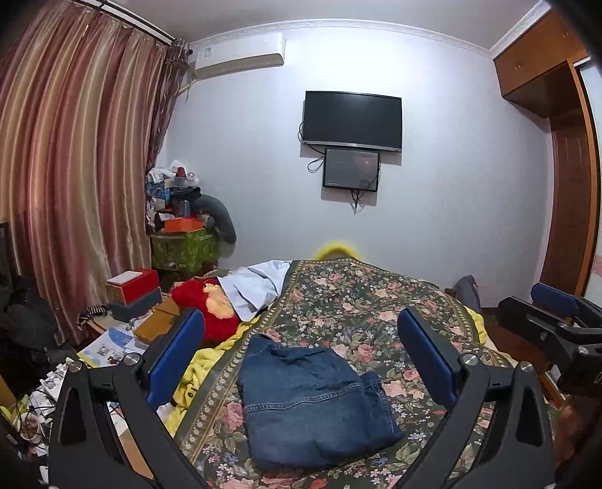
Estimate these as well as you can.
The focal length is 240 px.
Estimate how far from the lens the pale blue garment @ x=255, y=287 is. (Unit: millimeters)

880 millimeters.

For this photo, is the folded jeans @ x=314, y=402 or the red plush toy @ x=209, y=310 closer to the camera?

The folded jeans.

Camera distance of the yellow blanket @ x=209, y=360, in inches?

18.0 inches.

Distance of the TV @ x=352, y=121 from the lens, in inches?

60.3 inches.

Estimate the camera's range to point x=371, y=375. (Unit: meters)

0.414 meters.

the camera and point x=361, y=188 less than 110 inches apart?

Yes.

